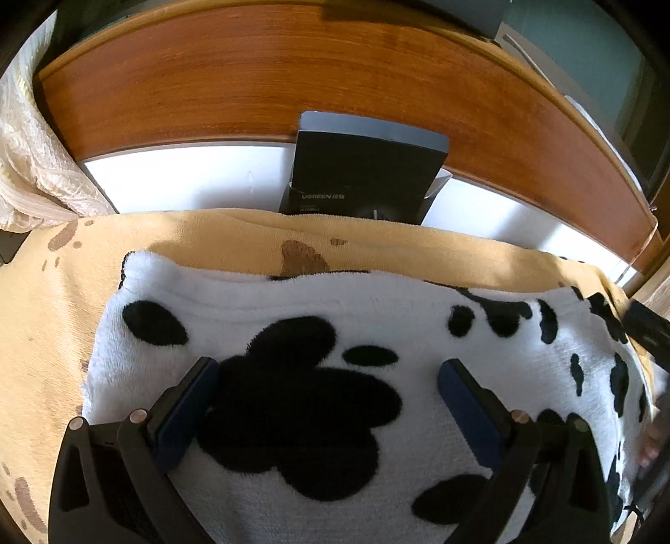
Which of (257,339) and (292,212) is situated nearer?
(257,339)

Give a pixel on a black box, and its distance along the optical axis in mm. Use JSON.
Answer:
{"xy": [364, 175], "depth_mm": 197}

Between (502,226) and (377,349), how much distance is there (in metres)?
0.272

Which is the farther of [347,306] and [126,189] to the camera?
[126,189]

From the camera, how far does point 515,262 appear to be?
25.5 cm

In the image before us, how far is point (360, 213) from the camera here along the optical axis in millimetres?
236

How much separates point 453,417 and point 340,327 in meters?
0.063

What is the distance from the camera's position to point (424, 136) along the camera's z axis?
175mm

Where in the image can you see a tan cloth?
(46, 319)

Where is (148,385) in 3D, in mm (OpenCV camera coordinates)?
(-83, 49, 86)

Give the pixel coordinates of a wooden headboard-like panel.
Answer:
(292, 82)

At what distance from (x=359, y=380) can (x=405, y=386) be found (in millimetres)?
20

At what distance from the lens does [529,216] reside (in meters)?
0.261

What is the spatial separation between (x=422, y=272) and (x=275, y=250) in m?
0.122

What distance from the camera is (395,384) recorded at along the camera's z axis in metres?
0.100

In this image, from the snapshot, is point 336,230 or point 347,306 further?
point 336,230

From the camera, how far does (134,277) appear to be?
110 mm

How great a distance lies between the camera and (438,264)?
224 mm

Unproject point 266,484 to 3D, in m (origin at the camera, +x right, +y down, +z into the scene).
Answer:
(-0.024, 0.075, 0.068)

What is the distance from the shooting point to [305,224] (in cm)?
22.0
